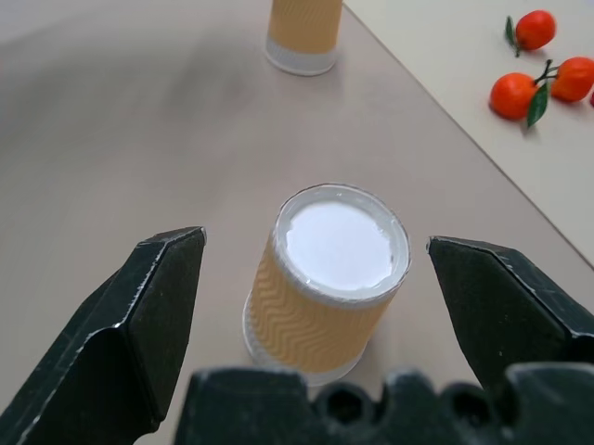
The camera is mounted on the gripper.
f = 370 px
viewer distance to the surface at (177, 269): 3 inches
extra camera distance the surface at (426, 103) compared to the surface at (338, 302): 10 inches
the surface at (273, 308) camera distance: 7 inches
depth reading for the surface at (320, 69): 15 inches
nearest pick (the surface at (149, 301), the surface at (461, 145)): the surface at (149, 301)
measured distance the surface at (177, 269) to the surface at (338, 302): 3 inches
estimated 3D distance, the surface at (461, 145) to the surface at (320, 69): 6 inches
